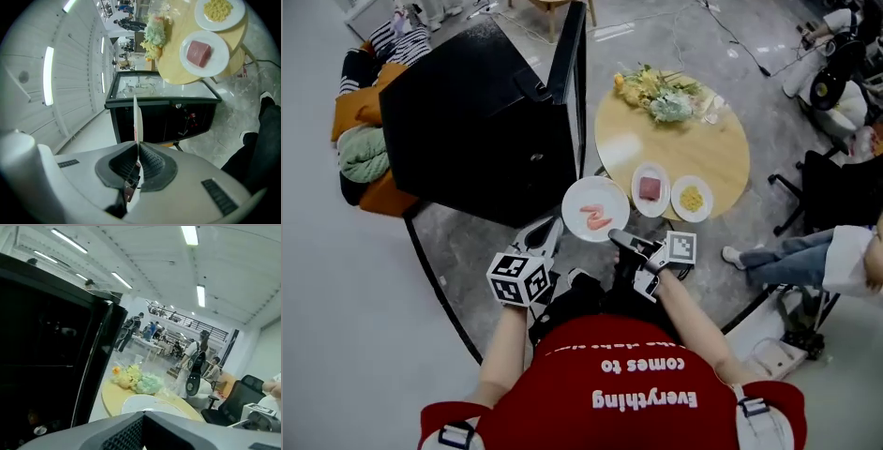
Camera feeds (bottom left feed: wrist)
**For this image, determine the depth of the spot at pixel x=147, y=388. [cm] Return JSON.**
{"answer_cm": 56.3}

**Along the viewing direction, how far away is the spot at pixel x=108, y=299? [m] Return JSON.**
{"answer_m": 0.267}

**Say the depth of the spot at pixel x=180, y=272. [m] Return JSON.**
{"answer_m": 2.913}

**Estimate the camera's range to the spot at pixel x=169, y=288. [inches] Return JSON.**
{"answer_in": 159.7}

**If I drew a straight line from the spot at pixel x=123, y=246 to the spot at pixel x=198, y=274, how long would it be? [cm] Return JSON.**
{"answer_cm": 200.8}

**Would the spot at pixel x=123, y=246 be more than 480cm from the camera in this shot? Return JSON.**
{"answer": false}

